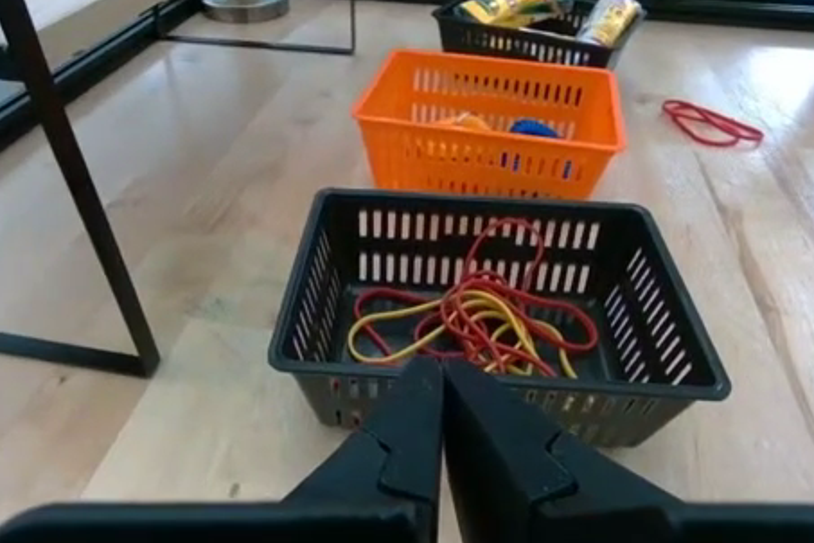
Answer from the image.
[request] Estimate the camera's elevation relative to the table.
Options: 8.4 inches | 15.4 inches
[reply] 8.4 inches
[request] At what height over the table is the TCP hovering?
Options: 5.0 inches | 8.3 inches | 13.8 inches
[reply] 5.0 inches
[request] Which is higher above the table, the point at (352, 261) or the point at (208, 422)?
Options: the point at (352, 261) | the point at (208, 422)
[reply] the point at (352, 261)
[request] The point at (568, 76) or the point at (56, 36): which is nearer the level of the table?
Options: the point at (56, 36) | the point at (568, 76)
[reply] the point at (568, 76)
